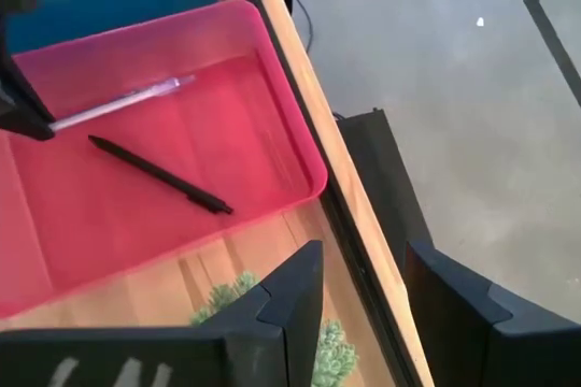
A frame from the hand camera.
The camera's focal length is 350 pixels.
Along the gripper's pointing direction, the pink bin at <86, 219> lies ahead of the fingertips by 18.6 cm.
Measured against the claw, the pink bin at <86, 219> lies left.
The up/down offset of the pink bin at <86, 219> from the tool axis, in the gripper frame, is 7.5 cm down.
